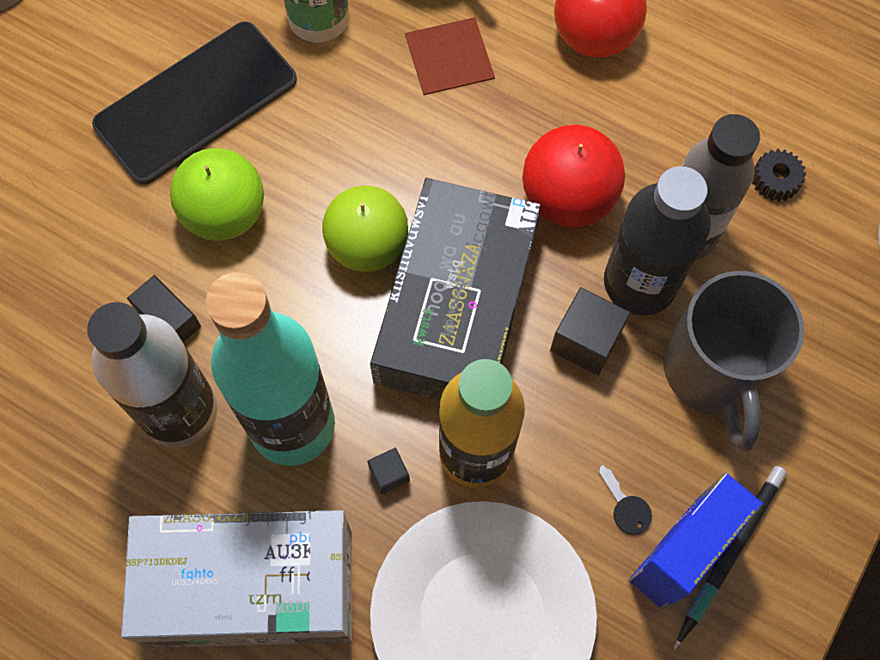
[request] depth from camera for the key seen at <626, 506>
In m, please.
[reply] about 0.748m
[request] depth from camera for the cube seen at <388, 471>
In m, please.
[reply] about 0.737m
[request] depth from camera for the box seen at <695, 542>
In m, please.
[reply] about 0.658m
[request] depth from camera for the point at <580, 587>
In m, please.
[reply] about 0.717m
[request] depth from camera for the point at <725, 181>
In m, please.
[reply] about 0.712m
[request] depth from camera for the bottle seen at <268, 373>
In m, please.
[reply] about 0.608m
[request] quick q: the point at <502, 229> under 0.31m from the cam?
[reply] no
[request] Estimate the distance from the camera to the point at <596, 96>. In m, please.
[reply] about 0.863m
